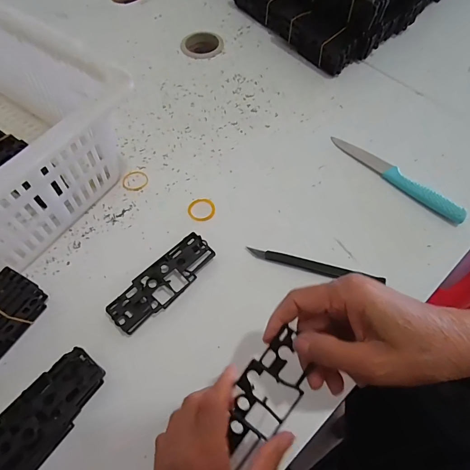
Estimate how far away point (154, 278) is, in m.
0.36
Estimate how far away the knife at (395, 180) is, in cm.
42.0
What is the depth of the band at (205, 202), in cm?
41.0
